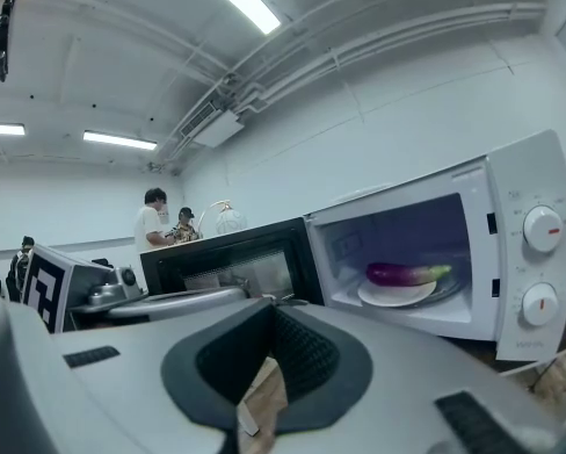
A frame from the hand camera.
closer to camera: the spot at <356, 148> or the spot at <342, 271>?
The spot at <342, 271>
What's the 3D distance the spot at <127, 187> to the spot at <269, 195>? Measure in feet. Spell it out.
Eleven feet
Where in the image can you see the eggplant? If it isn't there, say N/A.
<405, 274>
